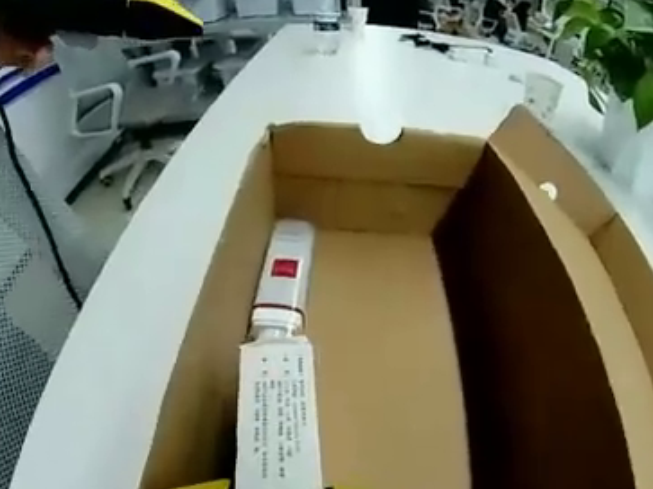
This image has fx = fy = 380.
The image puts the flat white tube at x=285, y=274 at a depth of 0.220 m.
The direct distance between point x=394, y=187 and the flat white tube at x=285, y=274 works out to 0.107 m.
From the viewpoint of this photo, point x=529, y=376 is 0.157 m away.
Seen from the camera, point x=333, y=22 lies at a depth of 0.774 m.
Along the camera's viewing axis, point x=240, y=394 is 0.119 m out.
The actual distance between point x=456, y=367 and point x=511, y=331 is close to 0.043 m.
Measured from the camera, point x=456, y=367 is 0.208 m away.
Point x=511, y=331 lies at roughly 0.182 m from the camera.
